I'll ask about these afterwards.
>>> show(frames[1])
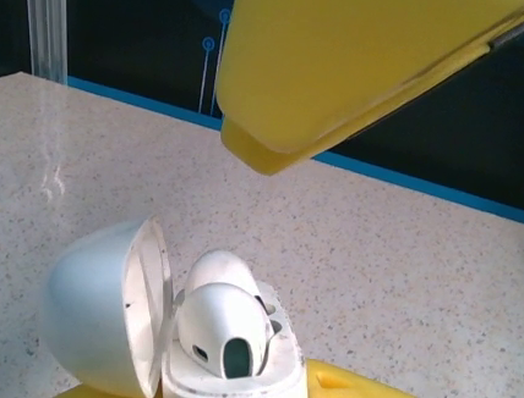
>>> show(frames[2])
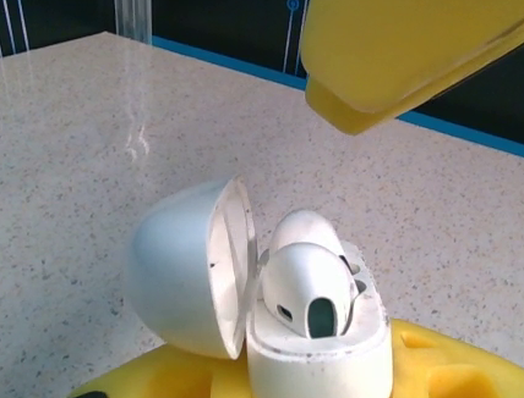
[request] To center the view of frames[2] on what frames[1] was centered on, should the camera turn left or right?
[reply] right
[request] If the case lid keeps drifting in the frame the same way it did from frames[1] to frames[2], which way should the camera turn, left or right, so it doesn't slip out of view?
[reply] right
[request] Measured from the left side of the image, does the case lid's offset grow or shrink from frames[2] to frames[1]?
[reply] shrink
